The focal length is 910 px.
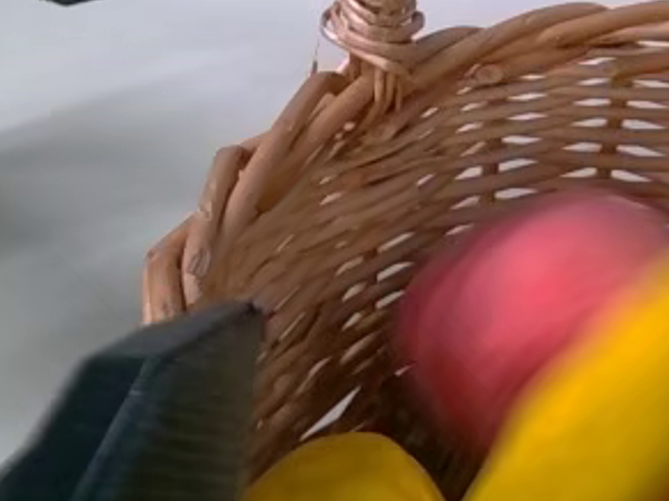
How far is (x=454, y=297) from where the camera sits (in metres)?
0.205

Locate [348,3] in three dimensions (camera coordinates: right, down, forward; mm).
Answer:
(3, -47, 176)

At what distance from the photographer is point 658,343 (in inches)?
6.11

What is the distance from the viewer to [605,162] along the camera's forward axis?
0.731 feet

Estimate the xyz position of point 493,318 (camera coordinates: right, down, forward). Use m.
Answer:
(0.035, 0.015, 0.198)

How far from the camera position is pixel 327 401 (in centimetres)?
21.1

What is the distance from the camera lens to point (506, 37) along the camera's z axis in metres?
0.195

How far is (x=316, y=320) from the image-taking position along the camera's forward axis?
0.201 meters

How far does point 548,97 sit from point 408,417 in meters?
0.085

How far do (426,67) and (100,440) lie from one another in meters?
0.137

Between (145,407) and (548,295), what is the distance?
13.6 cm

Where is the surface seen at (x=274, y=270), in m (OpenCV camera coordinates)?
(-0.011, 0.004, 0.180)

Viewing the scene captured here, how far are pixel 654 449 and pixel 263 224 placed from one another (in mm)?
82

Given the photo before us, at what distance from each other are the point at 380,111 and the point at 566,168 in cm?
5.9

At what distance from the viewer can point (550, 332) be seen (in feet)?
0.627

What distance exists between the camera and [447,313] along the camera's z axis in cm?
20.5

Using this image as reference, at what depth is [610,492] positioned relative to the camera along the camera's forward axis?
0.474ft
